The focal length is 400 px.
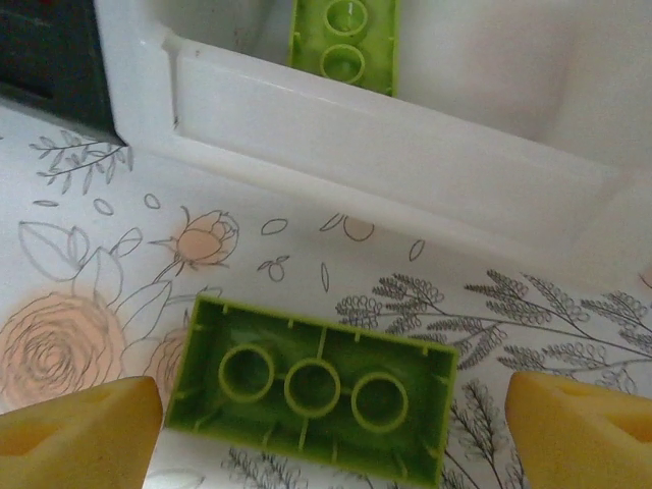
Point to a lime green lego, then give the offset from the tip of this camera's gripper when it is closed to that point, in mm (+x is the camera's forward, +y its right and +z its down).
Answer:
(311, 387), offset (10, -6, 2)

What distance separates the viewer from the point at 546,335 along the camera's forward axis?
11.4 cm

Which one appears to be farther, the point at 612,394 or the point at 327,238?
the point at 327,238

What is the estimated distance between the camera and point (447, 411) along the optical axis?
89mm

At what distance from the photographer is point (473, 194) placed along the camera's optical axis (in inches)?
3.23

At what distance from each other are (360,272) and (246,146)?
0.051 meters

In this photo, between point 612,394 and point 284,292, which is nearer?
point 612,394

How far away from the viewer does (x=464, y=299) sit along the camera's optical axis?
116 millimetres

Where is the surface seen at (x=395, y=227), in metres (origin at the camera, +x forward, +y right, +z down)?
(0.092, 0.015, -0.004)

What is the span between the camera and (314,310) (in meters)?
0.117

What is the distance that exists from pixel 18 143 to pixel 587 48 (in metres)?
0.181

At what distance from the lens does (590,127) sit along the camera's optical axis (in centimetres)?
9.8

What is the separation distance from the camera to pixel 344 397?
10.6 cm

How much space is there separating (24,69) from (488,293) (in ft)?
0.437

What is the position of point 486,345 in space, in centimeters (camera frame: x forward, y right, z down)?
(11.4, 4.5, 2.9)

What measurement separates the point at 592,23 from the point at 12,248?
192 millimetres

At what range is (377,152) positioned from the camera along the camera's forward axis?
0.082 m
